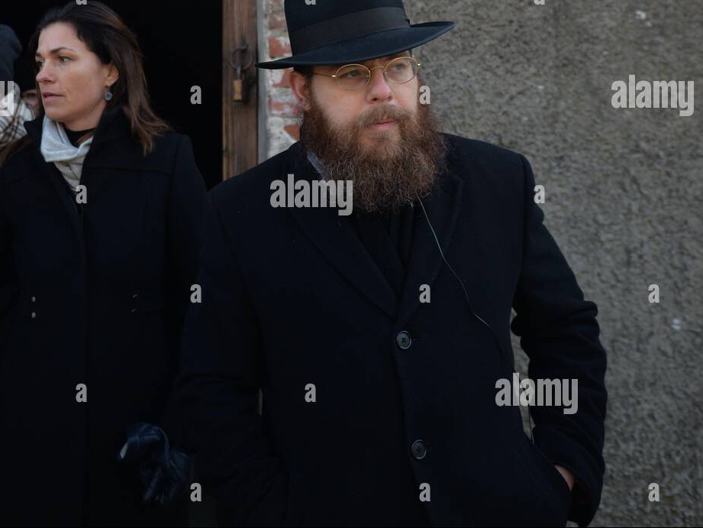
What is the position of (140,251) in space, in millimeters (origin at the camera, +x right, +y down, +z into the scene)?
(-681, -39, 2603)

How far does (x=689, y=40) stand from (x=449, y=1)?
3.09 ft

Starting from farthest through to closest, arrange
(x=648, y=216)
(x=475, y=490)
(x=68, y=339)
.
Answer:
1. (x=648, y=216)
2. (x=68, y=339)
3. (x=475, y=490)

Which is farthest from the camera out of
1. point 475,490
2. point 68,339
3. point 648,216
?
point 648,216

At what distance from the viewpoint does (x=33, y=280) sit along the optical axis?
2.58 metres

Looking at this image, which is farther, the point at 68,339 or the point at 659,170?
the point at 659,170

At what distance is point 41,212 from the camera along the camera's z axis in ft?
8.65

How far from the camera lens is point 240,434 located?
1.92 metres

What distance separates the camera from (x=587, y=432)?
2045 mm

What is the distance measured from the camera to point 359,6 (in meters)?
2.08

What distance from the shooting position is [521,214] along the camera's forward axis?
6.87 ft

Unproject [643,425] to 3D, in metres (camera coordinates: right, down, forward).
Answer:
(1.07, 0.60, 3.10)

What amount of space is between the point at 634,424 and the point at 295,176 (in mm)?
1759

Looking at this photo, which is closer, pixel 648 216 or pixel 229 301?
pixel 229 301

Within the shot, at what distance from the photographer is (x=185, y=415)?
1996mm

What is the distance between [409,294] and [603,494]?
160 cm

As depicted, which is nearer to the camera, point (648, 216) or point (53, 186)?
point (53, 186)

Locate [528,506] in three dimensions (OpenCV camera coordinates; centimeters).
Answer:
(39, 54, 187)

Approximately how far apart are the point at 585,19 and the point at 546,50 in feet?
0.64

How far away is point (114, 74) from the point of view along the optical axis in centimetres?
280

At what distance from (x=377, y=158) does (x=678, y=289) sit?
5.49 feet

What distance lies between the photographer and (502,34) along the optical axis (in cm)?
319

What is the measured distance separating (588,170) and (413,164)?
1393mm
